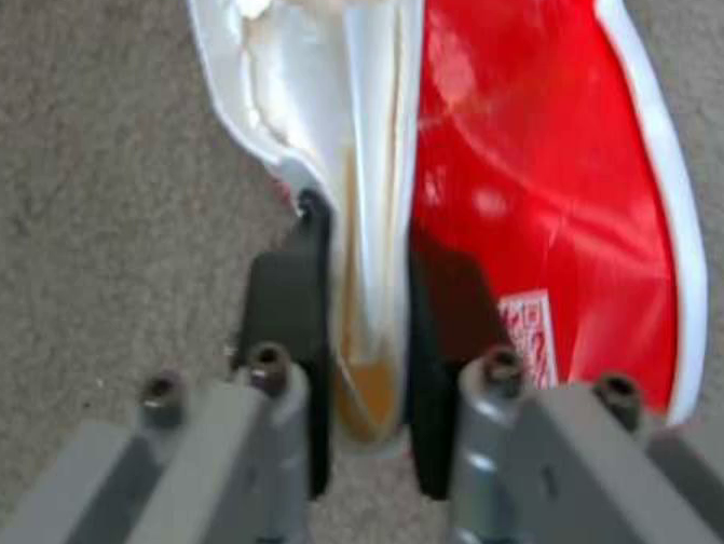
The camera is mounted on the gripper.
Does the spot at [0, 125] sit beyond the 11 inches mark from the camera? No.
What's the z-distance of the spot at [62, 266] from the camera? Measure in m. Approximately 0.137 metres.
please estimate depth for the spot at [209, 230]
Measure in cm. Approximately 14.6 centimetres.
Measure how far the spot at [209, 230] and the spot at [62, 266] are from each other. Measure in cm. Approximately 4.0 centimetres.
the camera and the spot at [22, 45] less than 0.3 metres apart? Yes.
